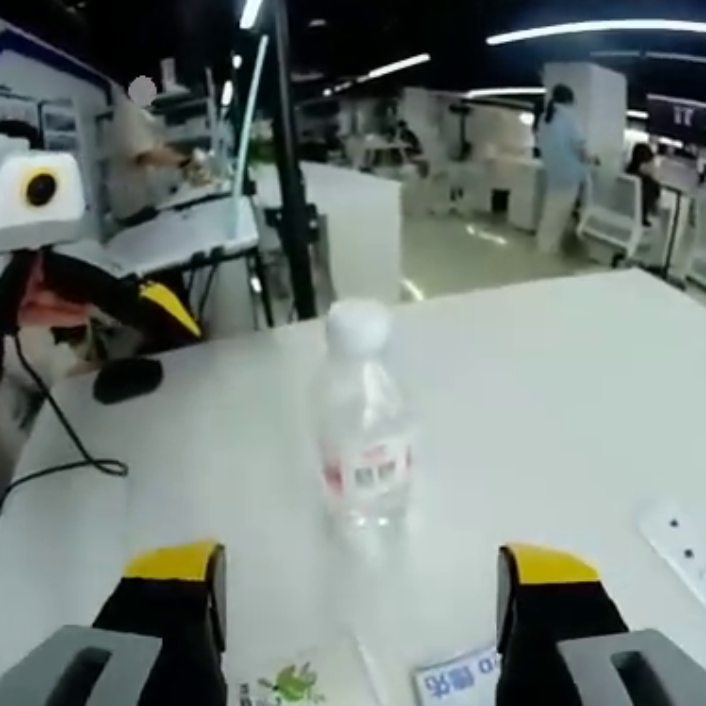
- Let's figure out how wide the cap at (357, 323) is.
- 1.2 inches
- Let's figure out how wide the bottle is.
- 1.9 inches
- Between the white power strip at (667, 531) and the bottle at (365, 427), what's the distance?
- 11.0 inches
